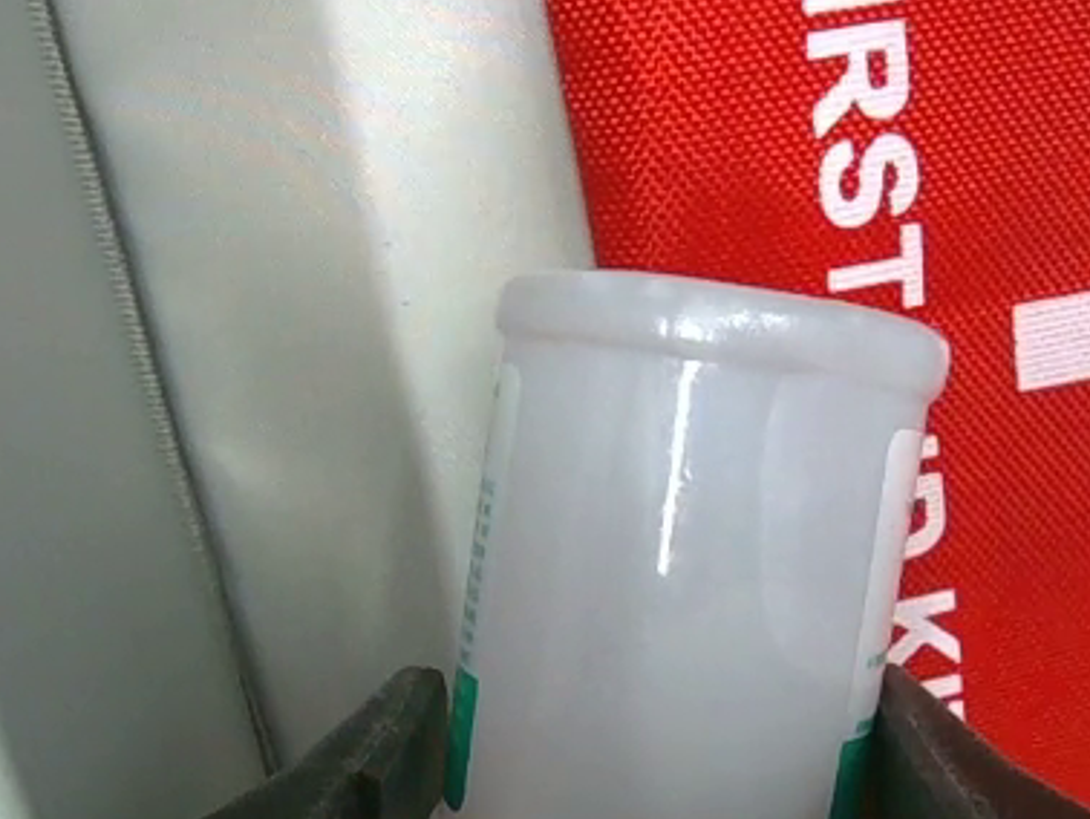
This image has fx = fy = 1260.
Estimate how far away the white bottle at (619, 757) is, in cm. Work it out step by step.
Real span ≈ 3.9 cm
Edges: (451, 734), (860, 790)
Span in pixels = √((860 − 451)² + (790 − 734)²) = 413 px
Depth = focal length × real span ÷ span in pixels = 1260 × 3.9 ÷ 413 = 11.9 cm
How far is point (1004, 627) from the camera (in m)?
0.170
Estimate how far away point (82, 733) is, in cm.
11.2
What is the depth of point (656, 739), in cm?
11.1
